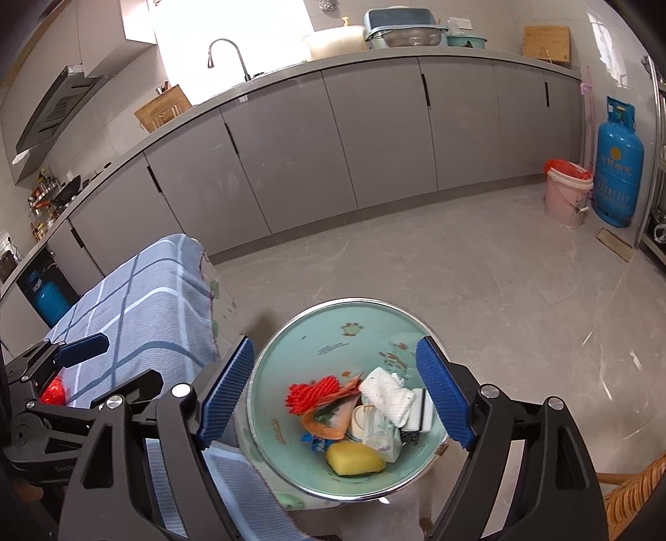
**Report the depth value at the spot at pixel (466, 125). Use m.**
Around 0.919 meters

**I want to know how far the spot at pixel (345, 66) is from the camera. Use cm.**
Around 75.2 centimeters

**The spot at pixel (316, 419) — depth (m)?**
Around 0.301 meters

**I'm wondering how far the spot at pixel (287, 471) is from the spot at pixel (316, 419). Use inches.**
Around 4.3 inches

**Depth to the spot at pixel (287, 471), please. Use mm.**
Around 195 millimeters

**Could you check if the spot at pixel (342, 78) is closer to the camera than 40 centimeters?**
No

